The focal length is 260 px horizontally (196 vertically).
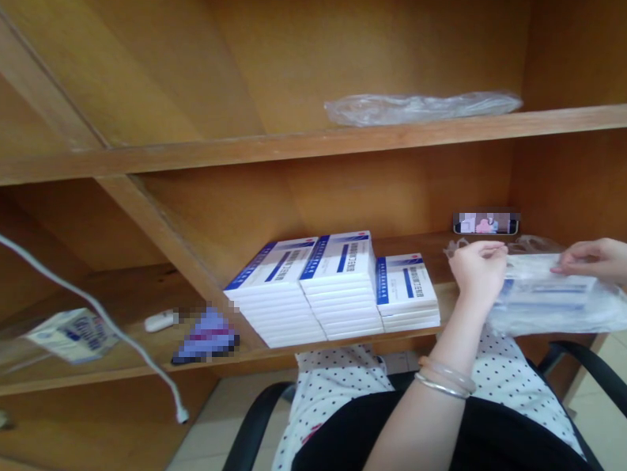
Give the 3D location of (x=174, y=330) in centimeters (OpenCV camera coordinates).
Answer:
(-20.4, 20.0, 51.5)

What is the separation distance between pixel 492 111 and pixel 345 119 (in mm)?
177

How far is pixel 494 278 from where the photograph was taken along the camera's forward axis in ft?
0.797

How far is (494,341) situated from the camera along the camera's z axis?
1.326ft

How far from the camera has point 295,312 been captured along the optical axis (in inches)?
13.82

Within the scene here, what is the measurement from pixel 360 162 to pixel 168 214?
407 mm

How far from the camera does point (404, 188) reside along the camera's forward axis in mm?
580

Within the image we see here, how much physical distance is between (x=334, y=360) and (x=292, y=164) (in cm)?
52.8

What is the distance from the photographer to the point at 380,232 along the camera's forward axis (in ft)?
2.156

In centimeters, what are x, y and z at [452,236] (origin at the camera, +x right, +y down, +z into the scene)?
(33.6, 0.4, 57.3)

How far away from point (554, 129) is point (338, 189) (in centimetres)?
47.2

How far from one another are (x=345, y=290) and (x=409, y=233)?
391 mm

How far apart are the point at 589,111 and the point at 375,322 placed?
0.383m

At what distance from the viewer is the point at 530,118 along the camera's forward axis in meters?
0.166

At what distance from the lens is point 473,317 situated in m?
0.239

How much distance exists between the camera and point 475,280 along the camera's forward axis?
252 mm

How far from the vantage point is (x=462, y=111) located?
243 millimetres

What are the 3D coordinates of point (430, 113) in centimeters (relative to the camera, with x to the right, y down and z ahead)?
(12.1, -17.5, 25.2)
